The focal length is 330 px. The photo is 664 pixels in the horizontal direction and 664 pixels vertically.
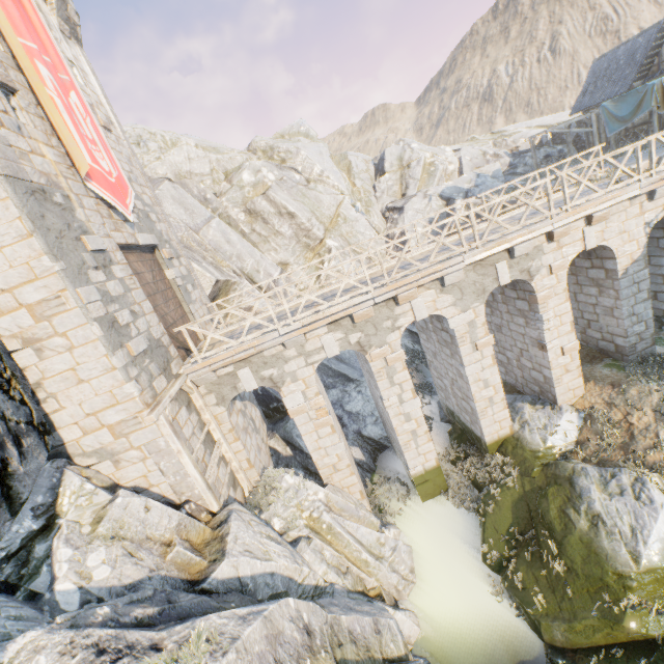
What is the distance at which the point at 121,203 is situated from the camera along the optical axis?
33.3 feet

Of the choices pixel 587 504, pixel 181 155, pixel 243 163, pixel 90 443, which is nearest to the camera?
pixel 90 443

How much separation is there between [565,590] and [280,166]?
29.0 meters

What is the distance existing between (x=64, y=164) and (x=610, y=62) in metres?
33.9

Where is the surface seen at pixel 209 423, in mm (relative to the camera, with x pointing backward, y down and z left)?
(-10094, 2792, 3738)

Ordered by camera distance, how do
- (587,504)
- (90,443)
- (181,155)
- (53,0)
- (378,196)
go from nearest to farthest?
(90,443), (587,504), (53,0), (181,155), (378,196)

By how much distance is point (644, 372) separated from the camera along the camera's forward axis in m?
11.3

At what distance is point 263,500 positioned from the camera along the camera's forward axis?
10109mm

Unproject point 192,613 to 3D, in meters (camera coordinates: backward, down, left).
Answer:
(-5.45, 4.62, 2.29)

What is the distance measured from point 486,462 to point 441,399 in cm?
371

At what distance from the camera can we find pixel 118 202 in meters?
9.97

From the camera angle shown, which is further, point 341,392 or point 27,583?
point 341,392

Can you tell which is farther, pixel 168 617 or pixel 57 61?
pixel 57 61

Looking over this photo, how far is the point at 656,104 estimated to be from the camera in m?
17.3

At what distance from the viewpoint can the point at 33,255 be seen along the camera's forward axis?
6.52 m

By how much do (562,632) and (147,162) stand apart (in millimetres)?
27204

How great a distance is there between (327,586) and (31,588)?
20.1 ft

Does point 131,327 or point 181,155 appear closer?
point 131,327

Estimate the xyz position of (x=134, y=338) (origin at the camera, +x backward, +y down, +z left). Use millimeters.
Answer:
(-8203, 167, 4883)

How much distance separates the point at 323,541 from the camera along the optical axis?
9758mm

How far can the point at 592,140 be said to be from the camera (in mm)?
24172

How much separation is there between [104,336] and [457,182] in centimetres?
2887

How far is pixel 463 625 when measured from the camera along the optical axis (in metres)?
8.84
